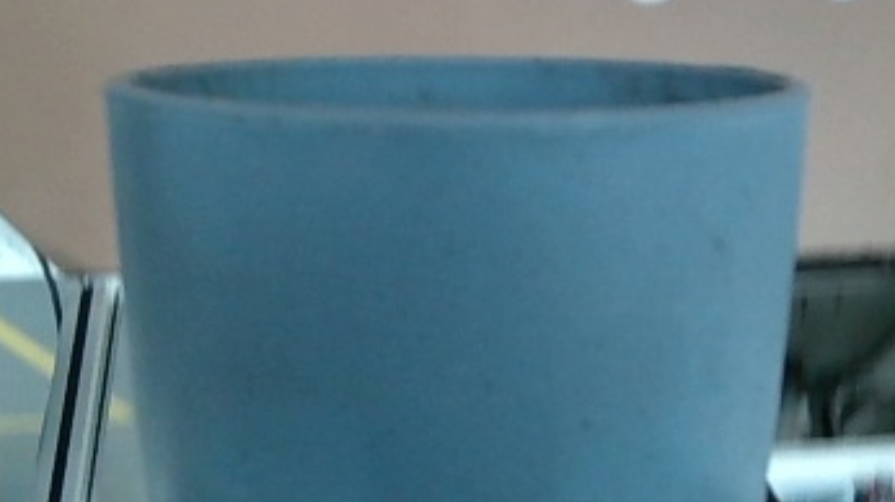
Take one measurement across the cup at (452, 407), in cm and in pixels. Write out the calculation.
Real size ≈ 7.1 cm
Edge pixels: (138, 407), (777, 407)
Apparent size = 777 - 138 = 639 px
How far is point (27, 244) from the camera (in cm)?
83.8
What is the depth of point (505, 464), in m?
0.094
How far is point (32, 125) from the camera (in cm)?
67.0
